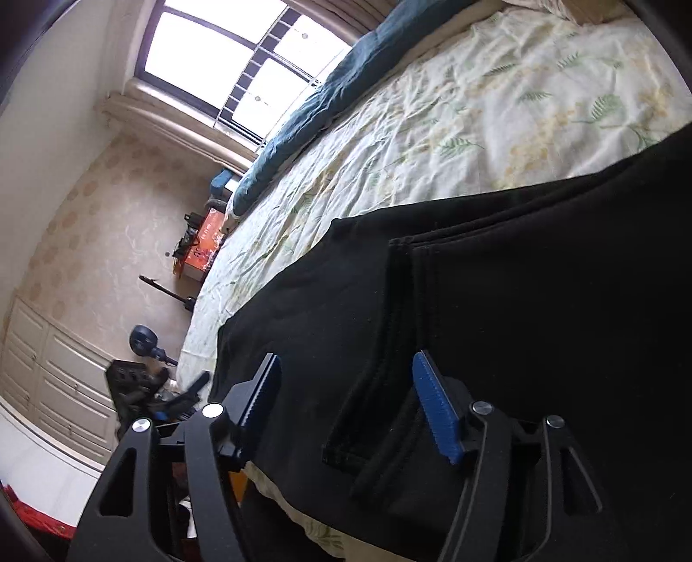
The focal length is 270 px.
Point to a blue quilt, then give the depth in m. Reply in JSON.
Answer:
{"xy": [311, 108], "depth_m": 0.693}

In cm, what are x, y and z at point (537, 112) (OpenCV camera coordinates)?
(14.9, -14.0, 13.3)

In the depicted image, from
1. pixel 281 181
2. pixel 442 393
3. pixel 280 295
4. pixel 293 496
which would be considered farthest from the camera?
pixel 281 181

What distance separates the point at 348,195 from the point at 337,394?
0.837 ft

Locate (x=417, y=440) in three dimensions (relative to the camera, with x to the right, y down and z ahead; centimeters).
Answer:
(2.8, 6.3, 9.5)

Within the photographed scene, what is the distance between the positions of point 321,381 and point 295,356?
4.6 cm

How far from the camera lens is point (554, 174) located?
11.0 cm

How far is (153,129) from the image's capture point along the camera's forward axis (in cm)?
154.4

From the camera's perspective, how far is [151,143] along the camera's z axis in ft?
6.017

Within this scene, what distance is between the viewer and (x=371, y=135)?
0.387 meters

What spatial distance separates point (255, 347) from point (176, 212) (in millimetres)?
2428

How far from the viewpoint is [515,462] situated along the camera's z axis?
53 millimetres

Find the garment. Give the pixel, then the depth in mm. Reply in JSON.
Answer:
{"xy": [519, 303], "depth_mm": 87}

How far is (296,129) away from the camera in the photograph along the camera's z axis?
741mm

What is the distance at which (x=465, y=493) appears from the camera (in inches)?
1.76

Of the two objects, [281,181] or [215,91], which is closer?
[281,181]

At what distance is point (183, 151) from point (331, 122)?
2.208 m

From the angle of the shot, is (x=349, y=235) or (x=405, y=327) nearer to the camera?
(x=405, y=327)

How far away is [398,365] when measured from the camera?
0.416 ft
